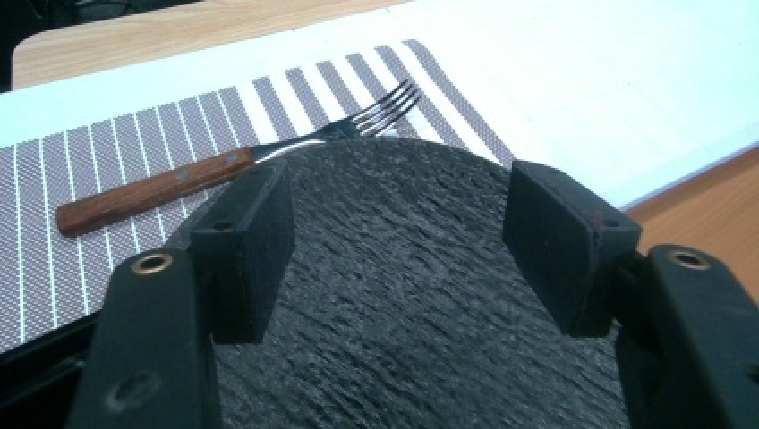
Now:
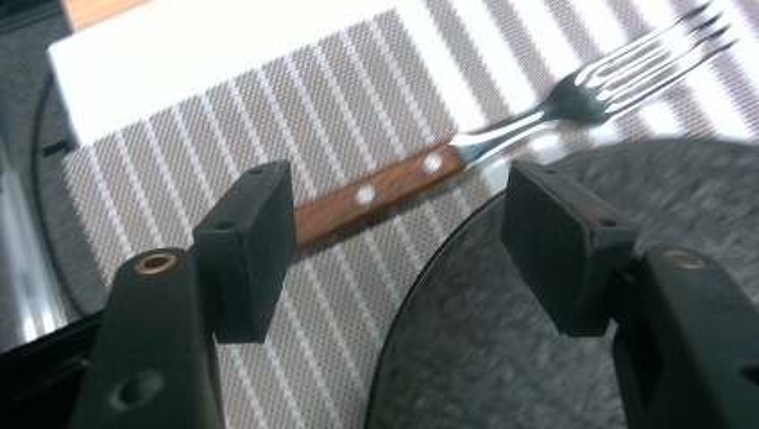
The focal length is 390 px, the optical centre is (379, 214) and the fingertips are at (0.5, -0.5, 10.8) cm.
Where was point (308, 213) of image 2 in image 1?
[136, 186]
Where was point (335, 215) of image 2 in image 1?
[155, 187]
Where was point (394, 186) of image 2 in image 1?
[203, 170]
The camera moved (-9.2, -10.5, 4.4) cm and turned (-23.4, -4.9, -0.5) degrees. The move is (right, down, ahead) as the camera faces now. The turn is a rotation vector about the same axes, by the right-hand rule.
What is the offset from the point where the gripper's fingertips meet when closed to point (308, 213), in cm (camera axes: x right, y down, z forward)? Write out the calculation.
In image 1: (136, 186)
Lens distortion: small
Without the rotation = (136, 186) rotated by (23.4, 4.9, 0.5) degrees = (155, 15)
Shift in y = 15 - 213 = -198 px
Pixels from centre = 15 - 214 = -199 px
Depth = (focal length × move down - pixels from centre × move ahead) / shift = (390 × (-10.5) - (-199) × 4.4) / (-198) = (-4095 - (-875.6)) / (-198) = -3219.4 / (-198) = 16.3 cm
Right of the camera = (x - centre x) × depth / focal length = (308 - 379) × 16.3 / 390 = -3.0 cm
Down from the camera = (y - centre y) × depth / focal length = (213 - 214) × 16.3 / 390 = 0.0 cm
Offset = (right, down, depth) - fingertips = (-3.0, 0.0, 16.3) - (0.5, -0.5, 10.8) = (-3.5, 0.5, 5.5) cm
Would closing now pinch that exact spot? no
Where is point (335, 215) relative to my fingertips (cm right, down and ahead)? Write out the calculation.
In image 1: (155, 187)
Lens distortion: small
Without the rotation = (155, 187) rotated by (23.4, 4.9, 0.5) degrees = (175, 16)
Shift in y = 16 - 215 = -199 px
Pixels from centre = 16 - 214 = -198 px
Depth = (focal length × move down - pixels from centre × move ahead) / shift = (390 × (-10.5) - (-198) × 4.4) / (-199) = (-4095 - (-871.2)) / (-199) = -3223.8 / (-199) = 16.2 cm
Right of the camera = (x - centre x) × depth / focal length = (335 - 379) × 16.2 / 390 = -1.8 cm
Down from the camera = (y - centre y) × depth / focal length = (215 - 214) × 16.2 / 390 = 0.0 cm
Offset = (right, down, depth) - fingertips = (-1.8, 0.0, 16.2) - (0.5, -0.5, 10.8) = (-2.3, 0.5, 5.4) cm
Would closing now pinch that exact spot? no
